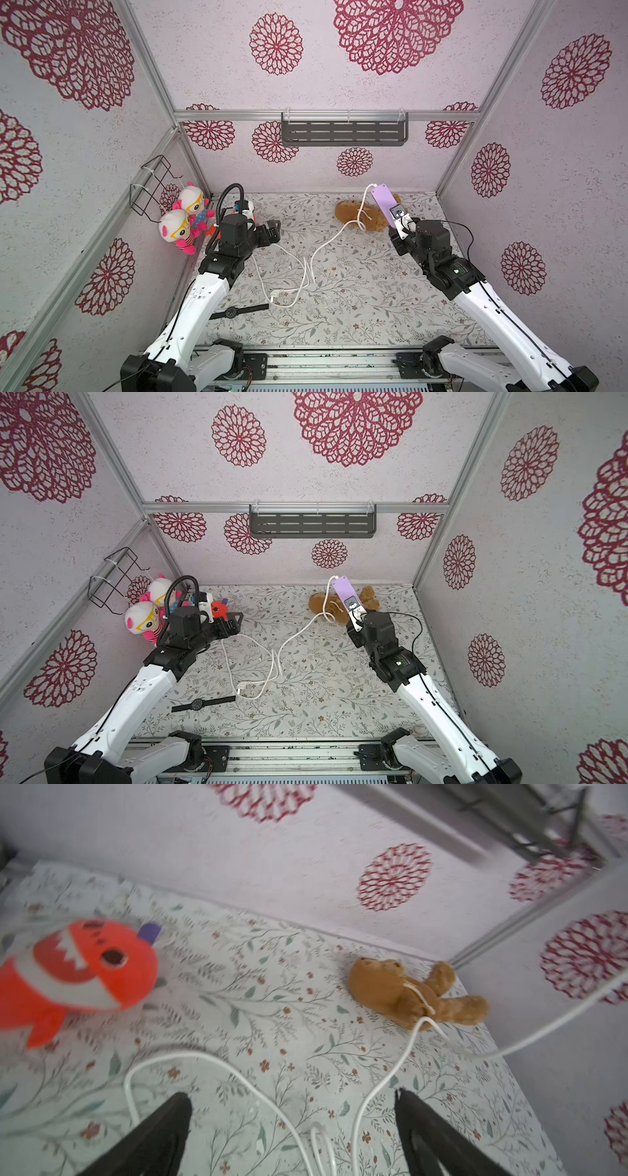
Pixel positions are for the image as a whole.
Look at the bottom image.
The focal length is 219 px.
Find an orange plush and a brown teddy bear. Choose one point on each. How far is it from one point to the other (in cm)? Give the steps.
Orange plush: at (78, 964), depth ≈ 22.2 cm
Brown teddy bear: at (391, 988), depth ≈ 43.9 cm
Offset in the image plane ≈ 41.0 cm
Depth offset = 43.9 - 22.2 = 21.7 cm
Total distance = sqrt(offset in the image plane^2 + depth offset^2) = sqrt(41.0^2 + 21.7^2) = 46.4 cm
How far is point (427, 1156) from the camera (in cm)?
7.6
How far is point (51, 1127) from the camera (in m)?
0.221
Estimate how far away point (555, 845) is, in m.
0.360
